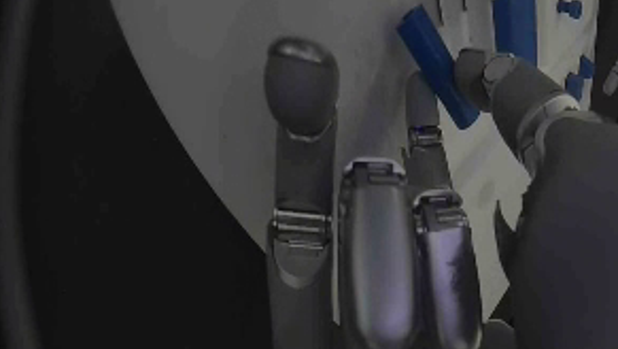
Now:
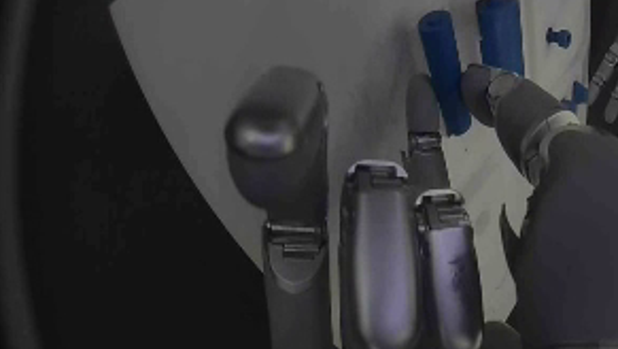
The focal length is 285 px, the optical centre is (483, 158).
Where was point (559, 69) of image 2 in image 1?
[569, 40]
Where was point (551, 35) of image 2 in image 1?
[561, 4]
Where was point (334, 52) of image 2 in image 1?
[335, 5]
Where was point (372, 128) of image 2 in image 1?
[376, 91]
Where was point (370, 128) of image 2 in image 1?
[373, 91]
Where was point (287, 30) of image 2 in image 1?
out of view
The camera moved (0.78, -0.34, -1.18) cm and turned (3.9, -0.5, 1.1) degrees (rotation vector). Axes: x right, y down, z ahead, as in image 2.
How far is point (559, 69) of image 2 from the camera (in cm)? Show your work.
Match in image 1: (569, 40)
Lens distortion: too large to triangulate
Depth by eye ~ 31.1 cm
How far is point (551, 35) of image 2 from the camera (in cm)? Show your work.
Match in image 1: (561, 4)
Lens distortion: too large to triangulate
Depth by eye ~ 26.3 cm
